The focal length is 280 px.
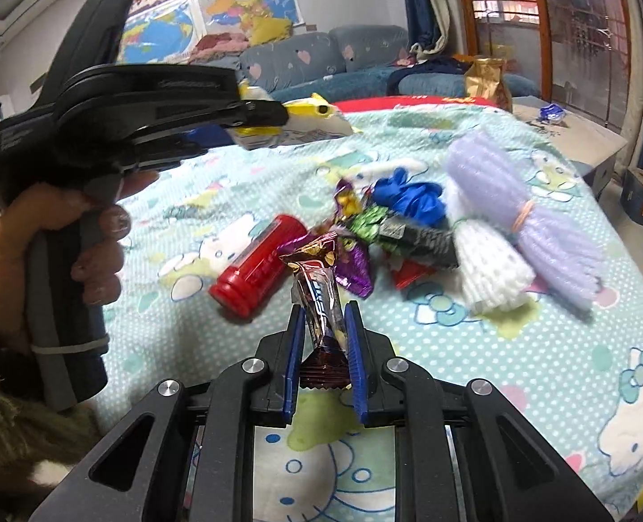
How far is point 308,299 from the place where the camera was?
11.8 cm

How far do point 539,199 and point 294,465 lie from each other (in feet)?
0.995

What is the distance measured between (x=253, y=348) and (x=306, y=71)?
2623mm

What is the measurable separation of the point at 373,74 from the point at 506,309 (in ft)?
7.554

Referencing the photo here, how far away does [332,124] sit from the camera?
18.9 cm

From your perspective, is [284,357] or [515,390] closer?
[284,357]

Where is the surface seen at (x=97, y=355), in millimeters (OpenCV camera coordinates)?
(-107, 47, 94)

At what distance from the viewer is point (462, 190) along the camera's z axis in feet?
0.552

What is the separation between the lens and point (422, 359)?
0.459 ft

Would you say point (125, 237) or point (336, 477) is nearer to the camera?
point (336, 477)

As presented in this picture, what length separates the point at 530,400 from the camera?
100 mm

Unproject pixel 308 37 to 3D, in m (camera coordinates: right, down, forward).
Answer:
(-0.121, -2.160, 2.020)

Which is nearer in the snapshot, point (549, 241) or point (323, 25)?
point (549, 241)

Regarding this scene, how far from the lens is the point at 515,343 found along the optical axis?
0.420 ft

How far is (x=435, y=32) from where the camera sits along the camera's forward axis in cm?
166.3

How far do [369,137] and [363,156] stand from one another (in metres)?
0.042

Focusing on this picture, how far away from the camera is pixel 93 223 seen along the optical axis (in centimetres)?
9.3
